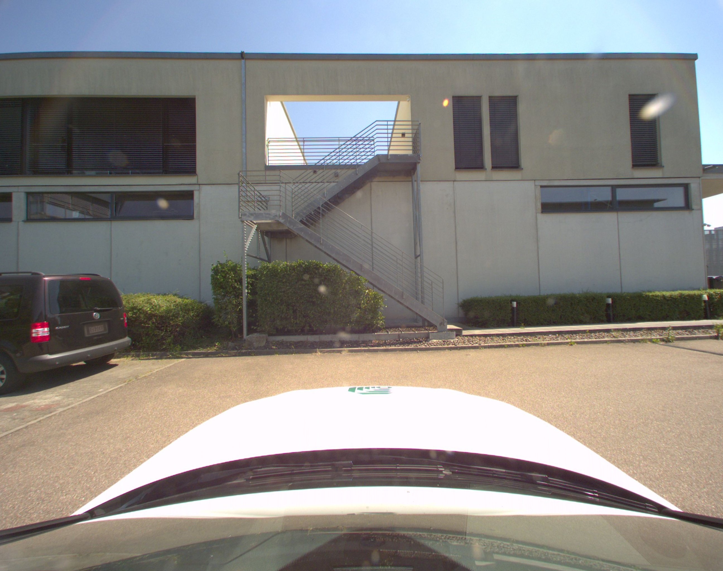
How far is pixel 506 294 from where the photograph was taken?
9.28 meters

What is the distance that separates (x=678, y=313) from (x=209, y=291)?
48.5 feet

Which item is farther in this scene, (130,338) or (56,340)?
(130,338)

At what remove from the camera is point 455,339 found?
6816mm

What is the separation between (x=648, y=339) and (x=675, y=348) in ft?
2.44

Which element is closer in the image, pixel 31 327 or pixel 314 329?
pixel 31 327

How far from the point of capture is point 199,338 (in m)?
6.86

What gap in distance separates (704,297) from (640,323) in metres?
2.69

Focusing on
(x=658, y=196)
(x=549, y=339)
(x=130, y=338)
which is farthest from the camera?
(x=658, y=196)

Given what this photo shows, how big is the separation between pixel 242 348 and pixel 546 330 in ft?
25.5

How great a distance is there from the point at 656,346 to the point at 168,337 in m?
11.2

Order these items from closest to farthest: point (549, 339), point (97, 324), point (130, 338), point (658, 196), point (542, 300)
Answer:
point (97, 324) → point (130, 338) → point (549, 339) → point (542, 300) → point (658, 196)

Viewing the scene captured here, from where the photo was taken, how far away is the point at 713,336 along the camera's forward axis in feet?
21.7

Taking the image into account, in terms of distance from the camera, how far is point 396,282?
7.74 meters

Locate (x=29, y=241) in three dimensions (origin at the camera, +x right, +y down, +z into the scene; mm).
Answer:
(-10994, -1379, 8820)

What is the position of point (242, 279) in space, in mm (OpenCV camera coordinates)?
(-3206, -106, 6970)

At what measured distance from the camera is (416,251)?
902 centimetres

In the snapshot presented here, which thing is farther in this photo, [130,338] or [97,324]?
[130,338]

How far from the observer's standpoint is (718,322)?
7504mm

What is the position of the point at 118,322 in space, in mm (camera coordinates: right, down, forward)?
(-4975, 770, 5436)

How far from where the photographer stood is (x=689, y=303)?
8.20m

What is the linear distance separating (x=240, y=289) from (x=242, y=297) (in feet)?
0.70

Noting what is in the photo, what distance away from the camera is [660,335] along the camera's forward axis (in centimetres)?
672
